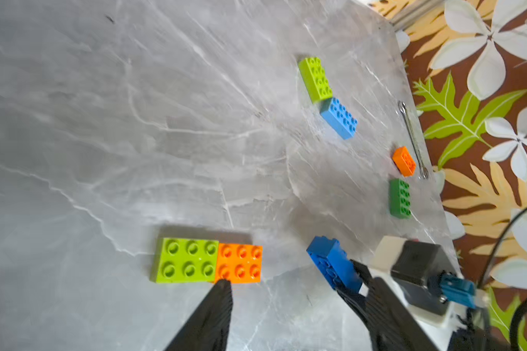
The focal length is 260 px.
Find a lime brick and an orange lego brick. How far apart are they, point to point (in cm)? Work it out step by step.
Lime brick: at (184, 258), depth ≈ 21.7 cm
Orange lego brick: at (240, 258), depth ≈ 24.8 cm
Difference across the image ≈ 4.2 cm
Depth difference = 24.8 − 21.7 = 3.1 cm
Distance = √(difference across the image² + depth difference²) = √(4.2² + 3.1²) = 5.2 cm
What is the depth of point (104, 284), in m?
0.195
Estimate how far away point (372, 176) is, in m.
0.467
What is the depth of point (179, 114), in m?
0.265
